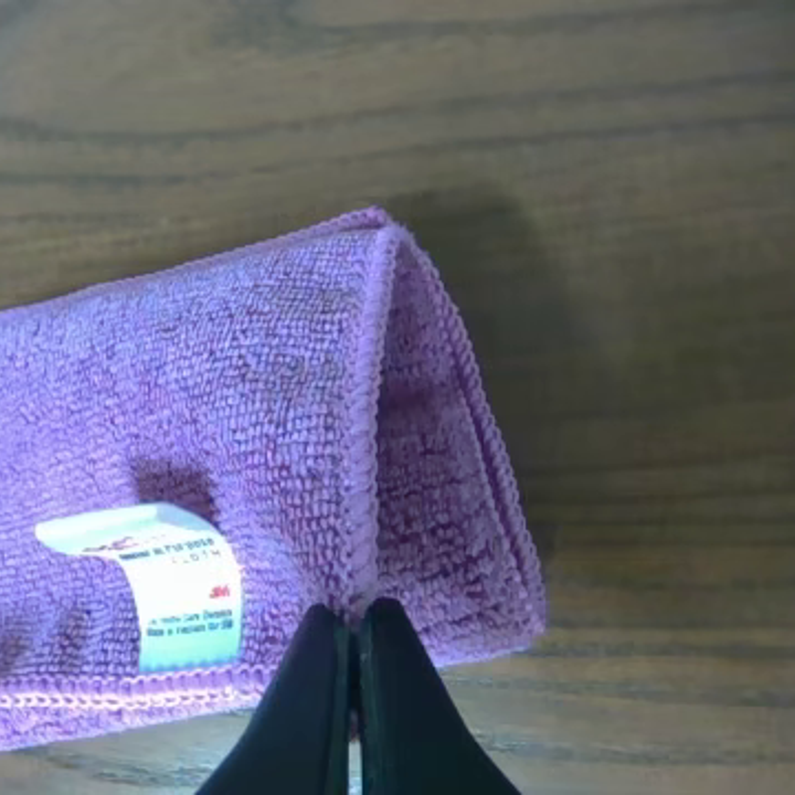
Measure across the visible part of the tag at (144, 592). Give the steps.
Real size ≈ 3.2 cm
Edge pixels: (130, 508), (157, 669)
Apparent size = √((157 − 130)² + (669 − 508)²) = 163 px
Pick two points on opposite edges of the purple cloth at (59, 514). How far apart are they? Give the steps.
Real size ≈ 9.4 cm
Edge pixels: (19, 309), (103, 731)
Apparent size = √((103 − 19)² + (731 − 309)²) = 430 px
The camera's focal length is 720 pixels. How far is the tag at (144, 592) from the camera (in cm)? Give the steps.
Distance = focal length × real size / apparent size = 720 × 3.2 / 163 = 14.1 cm
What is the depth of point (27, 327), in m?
0.151
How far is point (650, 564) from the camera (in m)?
0.141
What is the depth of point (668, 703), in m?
0.136
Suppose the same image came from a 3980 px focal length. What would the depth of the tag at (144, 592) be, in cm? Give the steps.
Distance = focal length × real size / apparent size = 3980 × 3.2 / 163 = 78.1 cm
